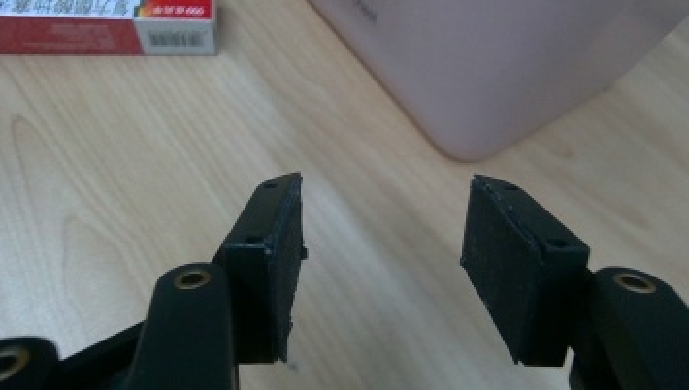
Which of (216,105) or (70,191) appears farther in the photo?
(216,105)

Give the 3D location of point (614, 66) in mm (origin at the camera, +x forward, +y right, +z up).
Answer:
(213, 138, 65)

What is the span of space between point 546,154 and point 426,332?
0.122 metres

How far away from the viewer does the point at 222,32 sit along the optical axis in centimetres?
23.0

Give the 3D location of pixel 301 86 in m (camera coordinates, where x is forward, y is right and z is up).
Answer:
(0.221, -0.022, 0.057)

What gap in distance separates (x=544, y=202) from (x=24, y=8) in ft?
0.853

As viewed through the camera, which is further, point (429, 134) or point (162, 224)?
point (429, 134)

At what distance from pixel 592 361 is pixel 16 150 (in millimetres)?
218

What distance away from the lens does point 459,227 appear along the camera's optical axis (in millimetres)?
196

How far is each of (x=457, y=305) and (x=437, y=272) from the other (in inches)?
0.62

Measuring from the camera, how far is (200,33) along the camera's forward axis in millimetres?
207

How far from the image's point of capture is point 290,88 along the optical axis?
0.219 metres

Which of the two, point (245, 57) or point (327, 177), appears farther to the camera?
point (245, 57)

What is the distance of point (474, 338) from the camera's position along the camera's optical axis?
0.568ft

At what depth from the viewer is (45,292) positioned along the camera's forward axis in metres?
0.156

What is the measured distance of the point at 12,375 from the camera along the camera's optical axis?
52 mm

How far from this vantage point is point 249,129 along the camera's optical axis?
0.668ft

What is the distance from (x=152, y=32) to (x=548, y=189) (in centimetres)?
21.1

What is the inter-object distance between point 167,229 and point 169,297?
4.73 inches

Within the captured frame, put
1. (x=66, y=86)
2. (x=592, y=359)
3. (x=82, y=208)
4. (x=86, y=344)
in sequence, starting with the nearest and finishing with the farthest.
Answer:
(x=592, y=359), (x=86, y=344), (x=82, y=208), (x=66, y=86)

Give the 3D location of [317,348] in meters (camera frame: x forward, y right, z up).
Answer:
(0.162, -0.010, -0.059)

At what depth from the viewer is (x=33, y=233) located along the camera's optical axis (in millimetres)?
165

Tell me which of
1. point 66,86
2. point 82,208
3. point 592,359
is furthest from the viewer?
point 66,86
